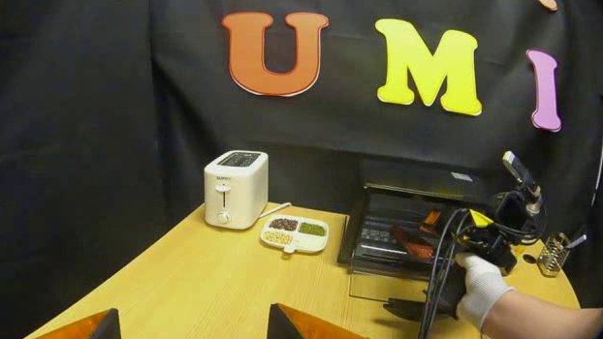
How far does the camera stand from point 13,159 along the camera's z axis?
469mm

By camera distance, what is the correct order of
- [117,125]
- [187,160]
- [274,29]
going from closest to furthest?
[117,125] → [274,29] → [187,160]

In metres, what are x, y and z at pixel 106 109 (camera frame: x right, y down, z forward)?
(-0.509, -0.194, 0.696)

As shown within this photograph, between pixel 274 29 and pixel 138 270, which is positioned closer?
pixel 138 270

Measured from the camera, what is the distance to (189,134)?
95.4cm

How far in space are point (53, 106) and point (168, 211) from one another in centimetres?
58.4

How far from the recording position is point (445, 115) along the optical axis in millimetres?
844

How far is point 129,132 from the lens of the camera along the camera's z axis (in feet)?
2.570

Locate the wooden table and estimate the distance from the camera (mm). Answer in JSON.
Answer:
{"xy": [200, 314], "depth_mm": 408}

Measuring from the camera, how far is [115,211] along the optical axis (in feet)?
2.583

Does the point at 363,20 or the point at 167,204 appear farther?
the point at 167,204

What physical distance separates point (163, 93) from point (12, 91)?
1.598 ft

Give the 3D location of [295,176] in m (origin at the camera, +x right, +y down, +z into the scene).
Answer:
(-0.018, 0.025, 0.938)

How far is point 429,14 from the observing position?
2.564ft

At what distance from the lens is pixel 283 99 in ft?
2.932

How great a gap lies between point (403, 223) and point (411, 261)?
0.134 meters

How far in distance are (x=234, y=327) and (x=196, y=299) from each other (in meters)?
0.090

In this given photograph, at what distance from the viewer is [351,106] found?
878 mm
